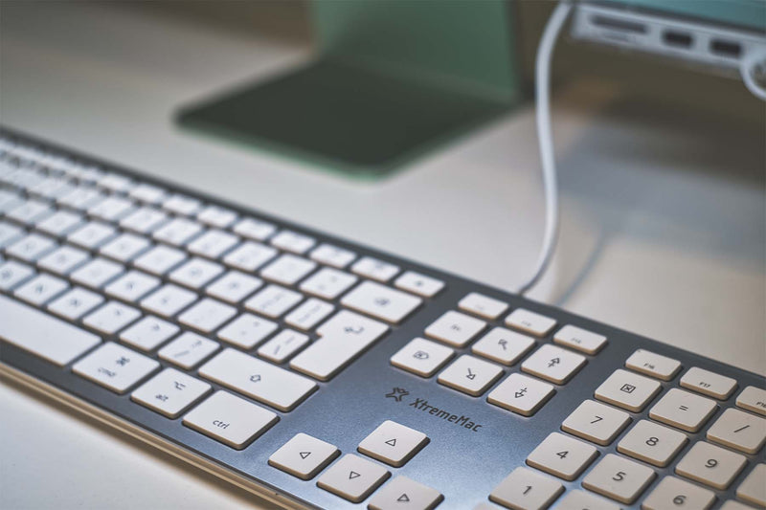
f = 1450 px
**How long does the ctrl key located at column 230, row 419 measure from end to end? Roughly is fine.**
I'd say 27 millimeters.

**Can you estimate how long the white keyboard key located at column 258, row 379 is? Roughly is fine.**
Probably 33 millimeters.

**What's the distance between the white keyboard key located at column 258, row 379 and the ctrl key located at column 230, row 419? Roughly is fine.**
Around 21 millimeters.

